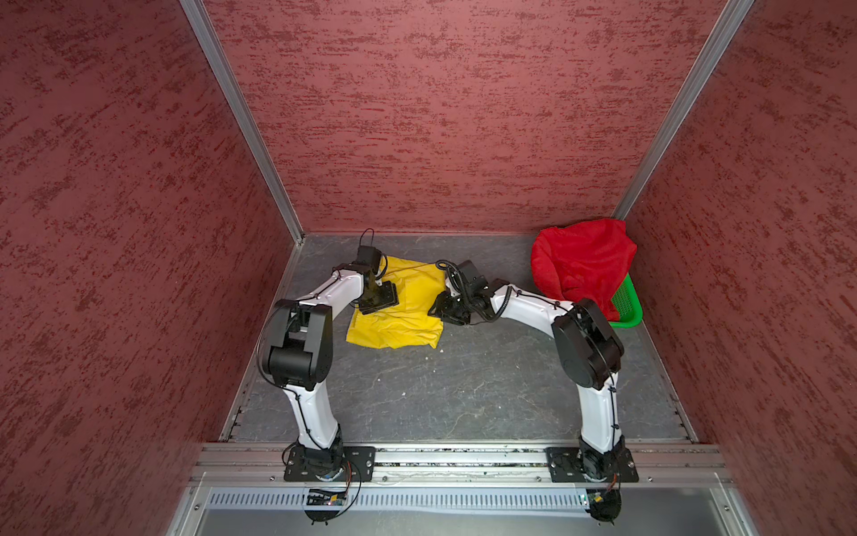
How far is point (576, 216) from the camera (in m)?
1.21
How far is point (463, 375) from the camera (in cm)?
89.5
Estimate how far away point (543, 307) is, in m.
0.60
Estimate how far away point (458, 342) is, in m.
0.96
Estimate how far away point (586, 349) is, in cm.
52.9
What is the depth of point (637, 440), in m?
0.81
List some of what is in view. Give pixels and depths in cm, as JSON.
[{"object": "aluminium mounting rail", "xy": [659, 463], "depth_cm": 77.0}]
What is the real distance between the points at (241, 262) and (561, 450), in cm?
97.3
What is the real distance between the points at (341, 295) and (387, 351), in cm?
37.2
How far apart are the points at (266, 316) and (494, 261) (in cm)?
79.4
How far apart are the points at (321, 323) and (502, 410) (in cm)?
55.4
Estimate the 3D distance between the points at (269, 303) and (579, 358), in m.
0.98
